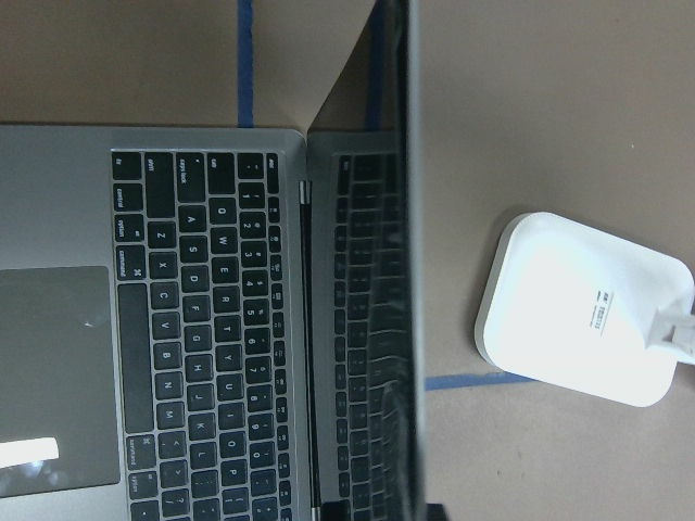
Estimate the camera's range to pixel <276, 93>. 33.6 cm.
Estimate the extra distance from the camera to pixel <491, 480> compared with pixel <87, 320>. 7.2 cm.
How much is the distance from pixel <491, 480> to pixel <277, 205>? 26.0 cm.
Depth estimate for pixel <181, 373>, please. 32.4 cm.
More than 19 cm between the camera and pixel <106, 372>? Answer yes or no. Yes.
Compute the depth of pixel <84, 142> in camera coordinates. 30.8 cm.
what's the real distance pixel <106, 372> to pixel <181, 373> 4.5 cm.
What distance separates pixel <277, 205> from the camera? 33.5 cm.
